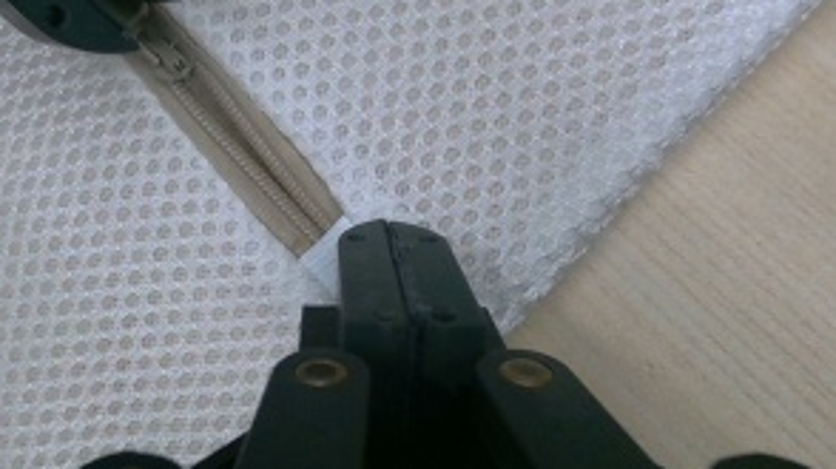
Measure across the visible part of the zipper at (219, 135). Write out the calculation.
Real size ~ 1.4 cm
Endpoints: (200, 152), (254, 105)
Size in the image = sqrt((254 - 200)**2 + (152 - 105)**2) = 72 px
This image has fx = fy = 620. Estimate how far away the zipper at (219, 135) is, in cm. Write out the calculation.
Distance = focal length * real size / size in the image = 620 * 1.4 / 72 = 12.1 cm
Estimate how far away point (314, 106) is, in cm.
11.8
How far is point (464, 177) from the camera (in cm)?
11.2
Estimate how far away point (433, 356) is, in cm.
7.1
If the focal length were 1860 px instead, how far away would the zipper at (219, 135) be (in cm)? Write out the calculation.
Distance = focal length * real size / size in the image = 1860 * 1.4 / 72 = 36.2 cm
